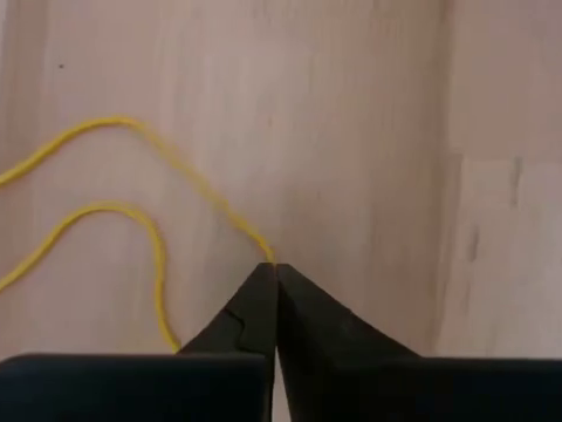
The depth of the point at (459, 114) is 12 cm.
The point at (310, 49) has a depth from the camera of 11 cm.
The range from the camera to the point at (160, 280) is 11 cm.
Relative to the camera, the point at (149, 53) sits at a depth of 11 cm.
From where the picture was taken, the point at (377, 122) is about 11 cm away.
The camera sees the point at (312, 164) at a depth of 11 cm.
The camera is separated from the point at (368, 217) by 11 cm.
